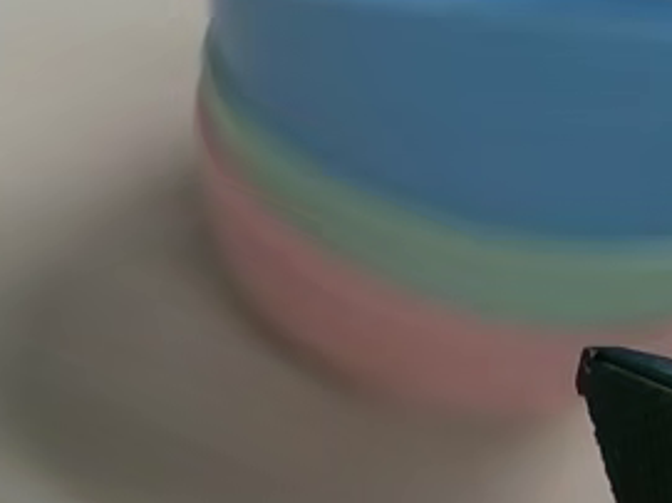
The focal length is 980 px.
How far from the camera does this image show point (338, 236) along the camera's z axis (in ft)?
0.641

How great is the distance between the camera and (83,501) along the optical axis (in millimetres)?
194

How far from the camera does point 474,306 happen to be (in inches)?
7.59

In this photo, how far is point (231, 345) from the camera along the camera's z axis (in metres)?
0.235

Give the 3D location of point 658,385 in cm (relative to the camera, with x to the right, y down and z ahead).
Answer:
(2.9, 1.2, 9.4)

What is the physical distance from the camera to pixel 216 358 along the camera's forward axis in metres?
0.231

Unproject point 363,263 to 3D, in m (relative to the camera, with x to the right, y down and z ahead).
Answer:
(0.005, 0.003, 0.196)

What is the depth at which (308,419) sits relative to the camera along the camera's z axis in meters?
0.221

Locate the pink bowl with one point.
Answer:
[462, 348]

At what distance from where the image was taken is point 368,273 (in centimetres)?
19.6

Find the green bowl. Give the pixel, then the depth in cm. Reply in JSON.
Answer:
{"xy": [499, 258], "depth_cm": 18.6}

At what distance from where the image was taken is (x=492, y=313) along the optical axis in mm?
194
